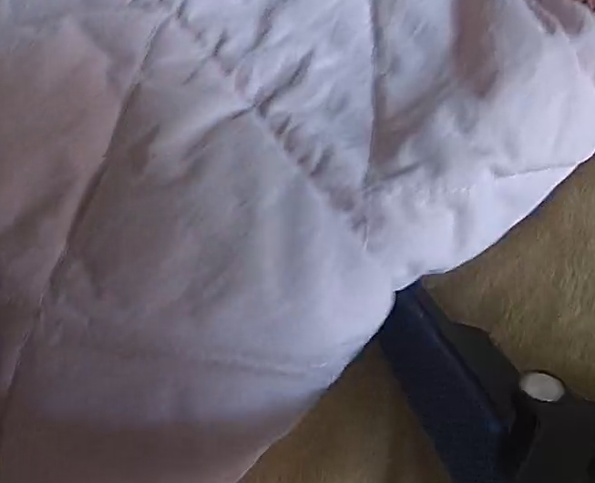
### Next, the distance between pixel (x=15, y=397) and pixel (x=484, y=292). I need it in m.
The vector from pixel (x=15, y=397) to pixel (x=484, y=292) has a length of 0.093 m.

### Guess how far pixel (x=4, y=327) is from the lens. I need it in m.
The camera sees pixel (x=4, y=327) at a depth of 0.093 m.

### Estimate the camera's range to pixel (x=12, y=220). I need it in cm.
From the viewpoint of this photo, pixel (x=12, y=220) is 9.9 cm away.

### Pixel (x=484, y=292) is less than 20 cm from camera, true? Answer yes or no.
Yes.

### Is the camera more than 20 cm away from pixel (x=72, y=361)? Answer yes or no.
No.

